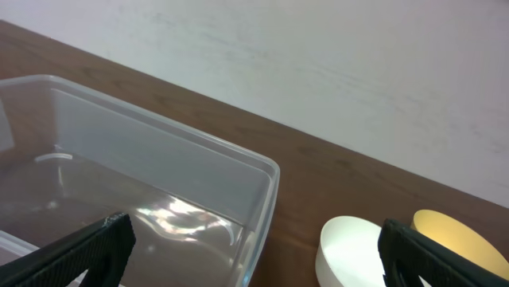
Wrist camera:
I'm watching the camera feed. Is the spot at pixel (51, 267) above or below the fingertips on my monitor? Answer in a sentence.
The spot at pixel (51, 267) appears below the fingertips in the shot.
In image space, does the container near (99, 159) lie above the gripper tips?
Yes.
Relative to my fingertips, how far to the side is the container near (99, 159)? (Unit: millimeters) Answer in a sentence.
To line the gripper up with the container near (99, 159), it needs to move 209 millimeters to the left.
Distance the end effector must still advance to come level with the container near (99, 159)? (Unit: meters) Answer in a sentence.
The remaining forward travel before the fingers are even with the container near (99, 159) is 0.235 meters.
